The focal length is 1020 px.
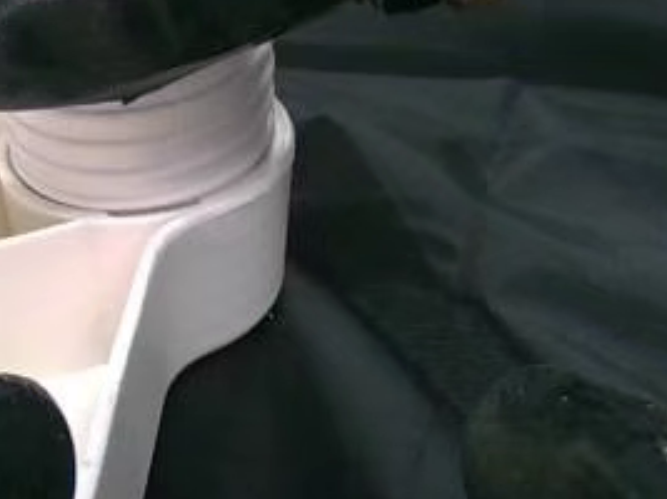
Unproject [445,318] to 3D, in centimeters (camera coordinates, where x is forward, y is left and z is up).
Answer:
(22.1, -2.3, -1.5)

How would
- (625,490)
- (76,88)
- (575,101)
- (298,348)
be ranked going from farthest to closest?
(575,101) → (298,348) → (76,88) → (625,490)

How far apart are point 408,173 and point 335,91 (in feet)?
0.139

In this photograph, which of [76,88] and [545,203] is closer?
[76,88]

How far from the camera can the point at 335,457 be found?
18.8cm

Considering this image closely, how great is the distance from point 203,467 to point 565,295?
0.091 meters

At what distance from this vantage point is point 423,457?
7.45 inches

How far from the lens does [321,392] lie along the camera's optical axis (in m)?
0.202

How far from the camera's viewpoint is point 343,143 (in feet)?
0.893

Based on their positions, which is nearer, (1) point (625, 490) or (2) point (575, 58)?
(1) point (625, 490)

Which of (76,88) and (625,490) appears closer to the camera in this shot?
(625,490)

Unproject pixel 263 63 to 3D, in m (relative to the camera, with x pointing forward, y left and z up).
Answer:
(0.189, 0.013, 0.033)

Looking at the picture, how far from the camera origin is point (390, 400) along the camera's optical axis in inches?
7.91

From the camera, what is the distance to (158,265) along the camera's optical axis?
17.4cm

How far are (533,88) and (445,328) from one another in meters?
0.101

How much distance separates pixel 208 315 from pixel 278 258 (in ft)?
0.072

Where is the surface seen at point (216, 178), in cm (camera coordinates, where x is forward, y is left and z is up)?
(18.4, 2.1, 1.3)

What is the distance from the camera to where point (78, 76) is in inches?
5.58

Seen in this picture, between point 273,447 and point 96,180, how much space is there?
5.9 centimetres

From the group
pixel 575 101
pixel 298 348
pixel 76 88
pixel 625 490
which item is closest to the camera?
pixel 625 490

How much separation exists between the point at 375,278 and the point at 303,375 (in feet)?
0.116

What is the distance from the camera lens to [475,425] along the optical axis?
0.102 metres

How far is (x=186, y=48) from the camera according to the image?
0.139 metres
